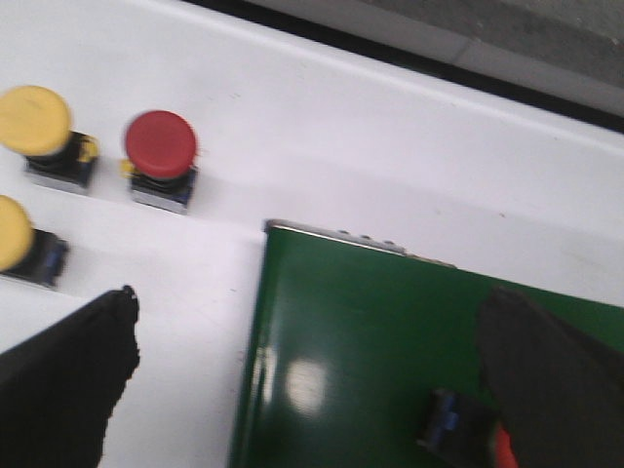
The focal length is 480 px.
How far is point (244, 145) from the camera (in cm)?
34.8
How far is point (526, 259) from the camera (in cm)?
37.5
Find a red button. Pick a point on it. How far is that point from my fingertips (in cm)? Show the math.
Where the fingertips would meet: pixel (311, 350), depth ~ 11.6 cm
Red button: pixel (161, 141), depth ~ 25.7 cm
Forward = object depth - fingertip depth = 25.7 - 11.6 = 14.1 cm
Right of the fingertips ~ -8.0 cm
Down from the fingertips ~ -7.1 cm
Straight-line distance = sqrt(forward**2 + right**2 + down**2) = sqrt(14.1**2 + (-8.0)**2 + (-7.1)**2) = 17.7 cm
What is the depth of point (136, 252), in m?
0.306
